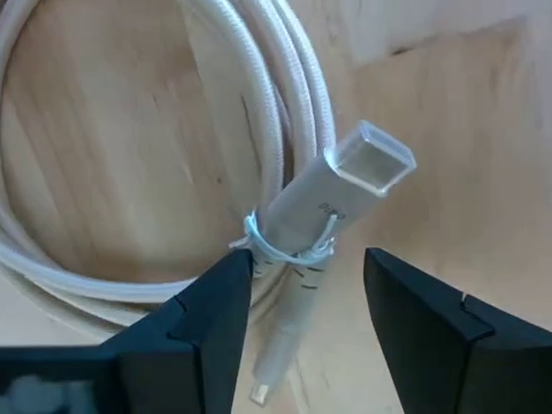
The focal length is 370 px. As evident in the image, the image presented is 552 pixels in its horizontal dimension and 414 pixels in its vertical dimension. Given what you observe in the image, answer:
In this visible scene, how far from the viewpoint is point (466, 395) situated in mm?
65

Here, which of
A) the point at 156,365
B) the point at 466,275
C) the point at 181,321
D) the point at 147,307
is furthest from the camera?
the point at 147,307

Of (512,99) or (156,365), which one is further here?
(512,99)

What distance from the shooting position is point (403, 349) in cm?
8.8

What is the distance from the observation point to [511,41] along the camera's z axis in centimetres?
7.7

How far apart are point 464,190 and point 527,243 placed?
20 mm

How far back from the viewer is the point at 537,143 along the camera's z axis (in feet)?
0.265

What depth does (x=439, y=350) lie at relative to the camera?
0.072 metres

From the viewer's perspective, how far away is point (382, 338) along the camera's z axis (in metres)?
0.099

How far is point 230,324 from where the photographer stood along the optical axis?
79mm

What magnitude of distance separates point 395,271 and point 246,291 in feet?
0.118

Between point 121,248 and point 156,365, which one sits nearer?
point 156,365

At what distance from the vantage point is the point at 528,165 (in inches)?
3.24

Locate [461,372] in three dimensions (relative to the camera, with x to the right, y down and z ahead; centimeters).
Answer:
(3.3, 2.9, 6.6)

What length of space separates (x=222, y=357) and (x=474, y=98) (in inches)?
3.00

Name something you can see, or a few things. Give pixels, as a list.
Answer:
- plug (357, 167)

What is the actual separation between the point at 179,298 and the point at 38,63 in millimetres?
84

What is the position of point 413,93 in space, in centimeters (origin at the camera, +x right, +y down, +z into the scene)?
(3.1, -2.6, 8.4)
